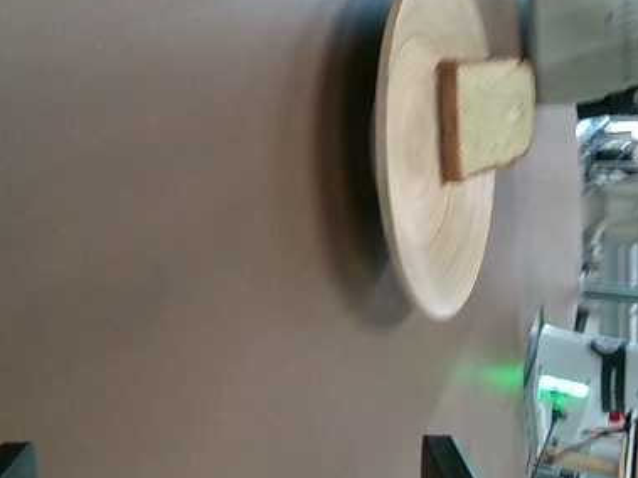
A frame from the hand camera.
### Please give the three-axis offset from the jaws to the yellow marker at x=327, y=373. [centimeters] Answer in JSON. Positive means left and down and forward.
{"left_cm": null, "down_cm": null, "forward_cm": null}

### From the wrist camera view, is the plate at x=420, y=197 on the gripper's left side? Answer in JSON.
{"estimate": false}

